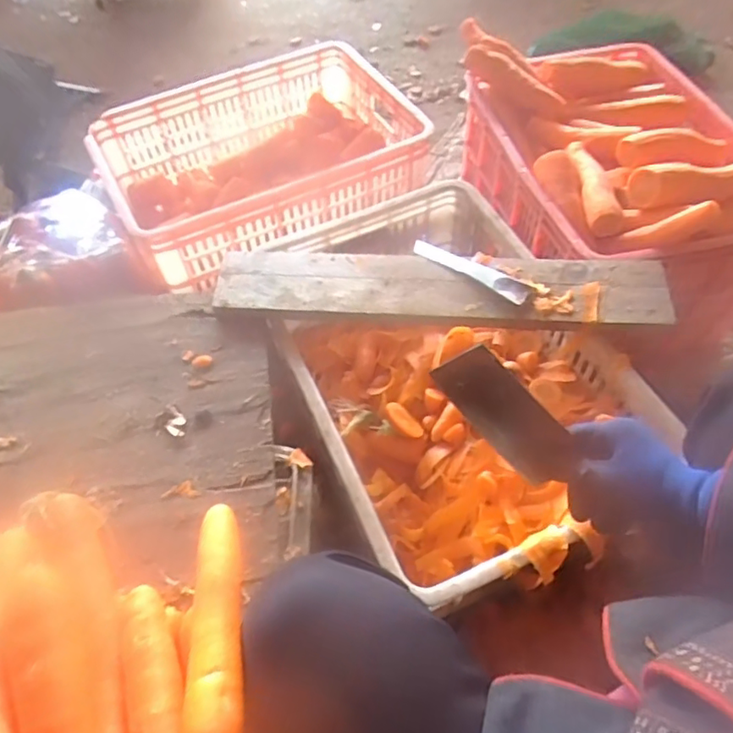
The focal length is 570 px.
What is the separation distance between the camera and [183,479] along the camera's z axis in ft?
1.964

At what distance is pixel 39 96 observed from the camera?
3.543ft

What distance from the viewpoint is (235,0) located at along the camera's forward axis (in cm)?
171.2

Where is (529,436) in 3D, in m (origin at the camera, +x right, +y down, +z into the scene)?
(0.144, 0.062, 0.500)

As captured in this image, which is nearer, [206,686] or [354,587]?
[206,686]

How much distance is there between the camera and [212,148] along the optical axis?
1.130 m

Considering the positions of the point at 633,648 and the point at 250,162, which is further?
the point at 250,162

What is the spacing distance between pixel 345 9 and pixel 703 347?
148.4 centimetres

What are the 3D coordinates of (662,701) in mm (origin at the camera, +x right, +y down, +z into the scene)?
(123, 139, 236)

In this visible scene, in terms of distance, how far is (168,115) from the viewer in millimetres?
1035

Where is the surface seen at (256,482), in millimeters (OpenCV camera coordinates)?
(-114, 121, 590)

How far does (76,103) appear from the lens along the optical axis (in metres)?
1.119

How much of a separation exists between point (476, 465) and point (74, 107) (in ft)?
3.458

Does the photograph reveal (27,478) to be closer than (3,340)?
Yes

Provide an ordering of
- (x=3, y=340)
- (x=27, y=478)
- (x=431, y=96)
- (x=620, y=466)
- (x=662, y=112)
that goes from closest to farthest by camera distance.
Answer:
(x=620, y=466) → (x=27, y=478) → (x=3, y=340) → (x=662, y=112) → (x=431, y=96)

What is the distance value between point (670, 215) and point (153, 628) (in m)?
0.744

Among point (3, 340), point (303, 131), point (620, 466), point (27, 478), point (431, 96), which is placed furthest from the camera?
point (431, 96)

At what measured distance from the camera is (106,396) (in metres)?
0.655

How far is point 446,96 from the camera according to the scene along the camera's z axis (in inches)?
58.66

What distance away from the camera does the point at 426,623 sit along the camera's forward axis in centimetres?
44.6

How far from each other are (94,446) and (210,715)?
0.338 m

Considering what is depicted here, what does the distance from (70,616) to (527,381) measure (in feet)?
1.821

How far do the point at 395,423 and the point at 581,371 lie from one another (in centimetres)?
24.2
